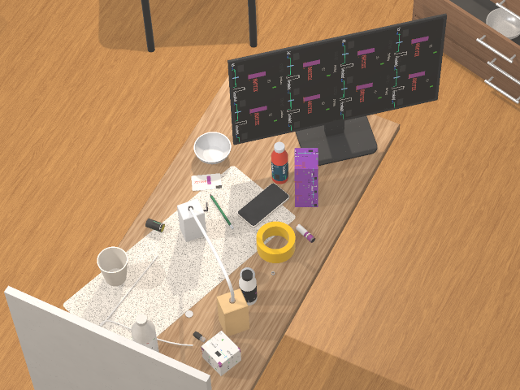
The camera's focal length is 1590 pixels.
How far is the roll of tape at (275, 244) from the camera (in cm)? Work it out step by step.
Real span ≈ 12.0 cm
Edges: (275, 221), (275, 262)
Apparent span = 262 - 221 = 41 px
Depth = focal length · real span / apparent span = 1590 · 12.0 / 41 = 465.4 cm
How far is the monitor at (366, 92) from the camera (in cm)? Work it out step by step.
Real span ≈ 61.8 cm
Edges: (232, 121), (440, 77)
Apparent span = √((440 - 232)² + (121 - 77)²) = 213 px
Depth = focal length · real span / apparent span = 1590 · 61.8 / 213 = 461.3 cm
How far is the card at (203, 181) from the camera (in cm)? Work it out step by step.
Real span ≈ 8.5 cm
Edges: (191, 183), (220, 180)
Apparent span = √((220 - 191)² + (183 - 180)²) = 29 px
Depth = focal length · real span / apparent span = 1590 · 8.5 / 29 = 466.0 cm
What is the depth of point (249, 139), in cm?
459.5
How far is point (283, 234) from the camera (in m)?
4.503
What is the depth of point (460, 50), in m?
5.742
